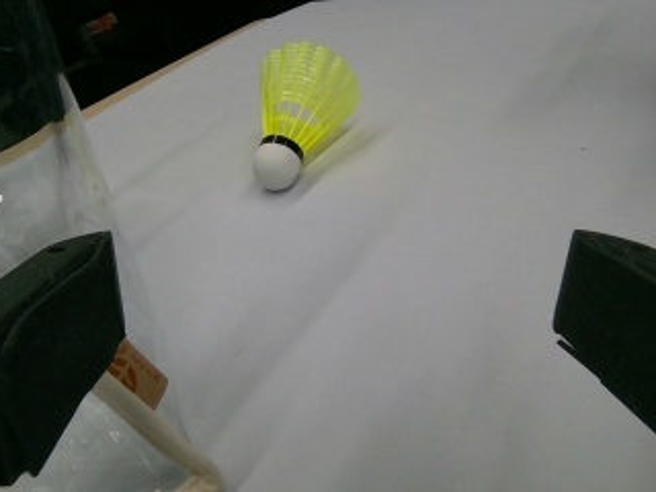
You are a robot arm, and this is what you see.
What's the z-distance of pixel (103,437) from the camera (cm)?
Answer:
It's 15.0 centimetres away.
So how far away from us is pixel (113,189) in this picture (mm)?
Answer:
It's roughly 282 millimetres from the lens.
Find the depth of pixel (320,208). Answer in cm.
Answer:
23.5 centimetres or so.
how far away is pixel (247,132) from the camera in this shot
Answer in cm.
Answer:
Its depth is about 31.6 centimetres.
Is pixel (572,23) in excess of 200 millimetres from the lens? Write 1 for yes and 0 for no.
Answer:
1
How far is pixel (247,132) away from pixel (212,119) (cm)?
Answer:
About 4.4 centimetres, straight-line.
